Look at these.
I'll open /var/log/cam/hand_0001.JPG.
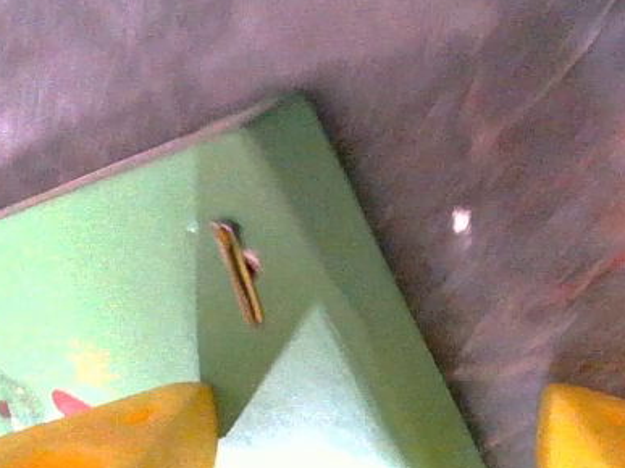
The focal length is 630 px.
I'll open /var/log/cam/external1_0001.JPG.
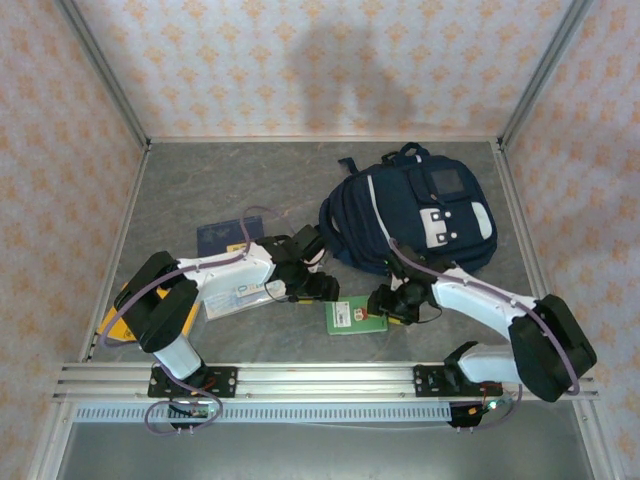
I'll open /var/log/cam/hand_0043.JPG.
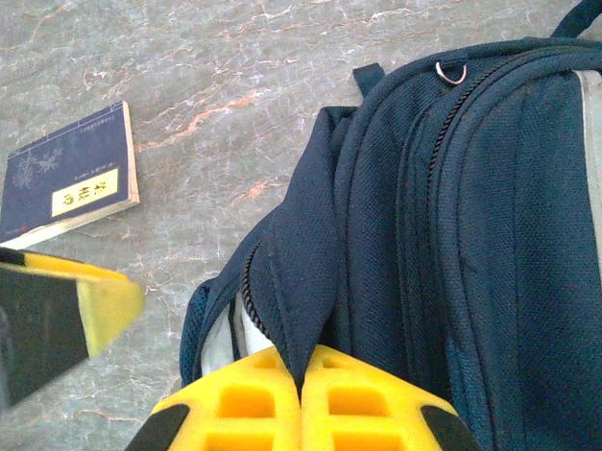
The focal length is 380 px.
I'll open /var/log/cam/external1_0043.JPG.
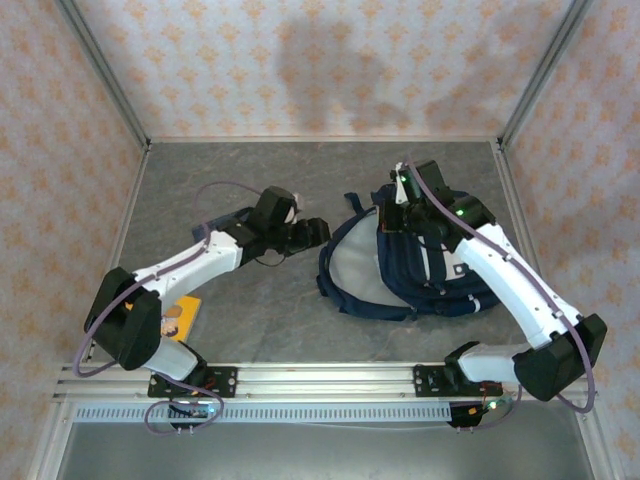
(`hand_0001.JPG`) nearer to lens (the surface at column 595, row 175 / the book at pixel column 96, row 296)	the surface at column 595, row 175
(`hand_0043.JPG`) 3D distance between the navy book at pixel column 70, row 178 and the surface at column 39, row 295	0.33m
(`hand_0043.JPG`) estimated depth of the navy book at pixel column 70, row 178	0.43m
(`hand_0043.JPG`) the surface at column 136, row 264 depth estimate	0.40m
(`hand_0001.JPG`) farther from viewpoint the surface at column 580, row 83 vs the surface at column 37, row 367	the surface at column 37, row 367
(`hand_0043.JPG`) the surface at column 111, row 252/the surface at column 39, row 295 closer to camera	the surface at column 39, row 295
